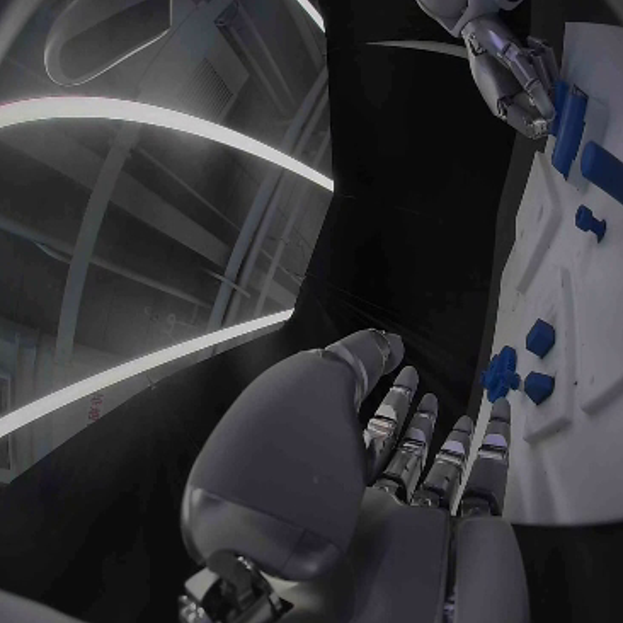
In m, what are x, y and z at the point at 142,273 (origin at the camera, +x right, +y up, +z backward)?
(-1.592, 0.331, -1.858)

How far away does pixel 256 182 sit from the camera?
7.630 ft

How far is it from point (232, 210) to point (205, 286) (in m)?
0.691

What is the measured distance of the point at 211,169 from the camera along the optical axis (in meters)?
2.042

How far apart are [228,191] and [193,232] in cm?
48.5

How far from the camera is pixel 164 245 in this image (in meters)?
1.934

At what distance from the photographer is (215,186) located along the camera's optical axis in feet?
6.904

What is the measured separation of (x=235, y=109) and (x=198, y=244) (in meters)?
1.205

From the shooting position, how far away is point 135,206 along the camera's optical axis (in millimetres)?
1640

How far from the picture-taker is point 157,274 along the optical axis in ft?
6.442

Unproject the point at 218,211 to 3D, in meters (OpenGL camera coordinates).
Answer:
(-0.944, 0.827, -2.207)

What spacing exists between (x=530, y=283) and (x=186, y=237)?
242.8 cm

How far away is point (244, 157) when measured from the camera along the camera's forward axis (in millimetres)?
2178

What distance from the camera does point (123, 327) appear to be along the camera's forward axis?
1855mm

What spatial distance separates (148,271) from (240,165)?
1219 millimetres

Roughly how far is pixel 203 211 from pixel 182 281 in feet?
1.925

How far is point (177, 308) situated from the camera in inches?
85.84

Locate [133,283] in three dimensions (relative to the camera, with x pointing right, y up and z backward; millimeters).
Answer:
(-1673, 259, -1826)
